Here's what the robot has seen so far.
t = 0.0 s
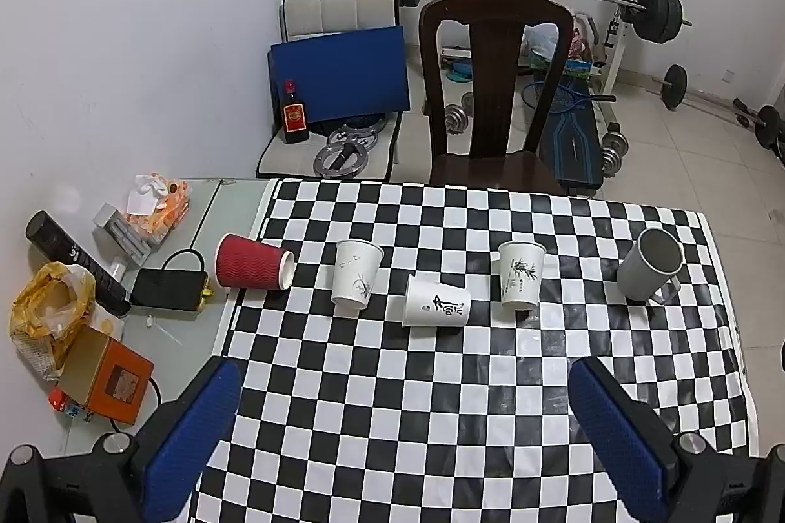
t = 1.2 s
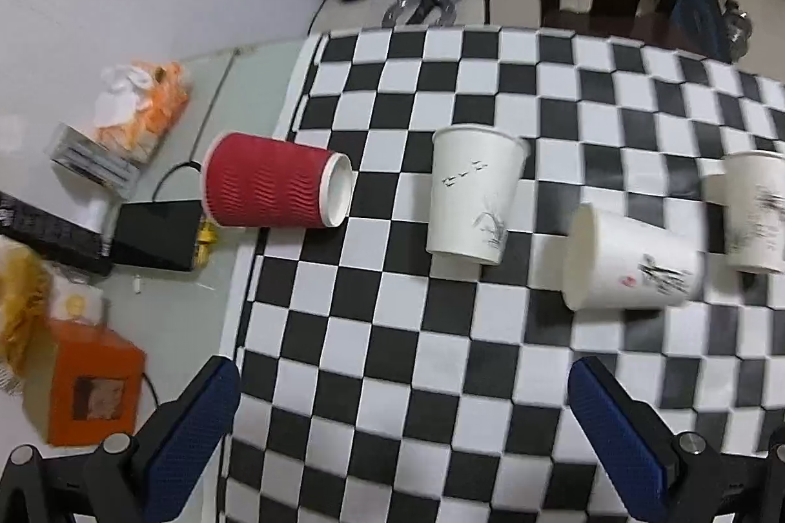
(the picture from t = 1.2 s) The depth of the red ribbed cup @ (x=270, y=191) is 0.29 m.
